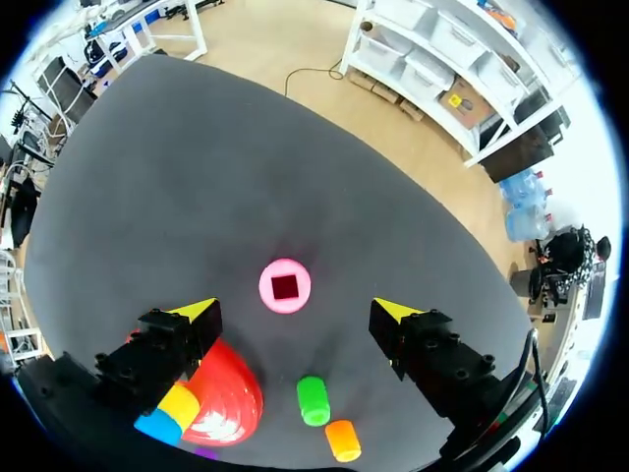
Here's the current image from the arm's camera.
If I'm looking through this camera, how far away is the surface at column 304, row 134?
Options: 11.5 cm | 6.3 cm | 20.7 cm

20.7 cm

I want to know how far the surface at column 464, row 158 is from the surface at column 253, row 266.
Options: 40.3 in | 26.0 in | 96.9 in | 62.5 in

62.5 in

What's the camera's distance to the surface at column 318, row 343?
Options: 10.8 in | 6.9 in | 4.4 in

6.9 in

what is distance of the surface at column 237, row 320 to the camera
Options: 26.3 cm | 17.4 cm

17.4 cm

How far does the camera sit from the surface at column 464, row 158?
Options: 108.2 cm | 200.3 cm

108.2 cm

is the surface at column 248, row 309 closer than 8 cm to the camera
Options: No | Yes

No

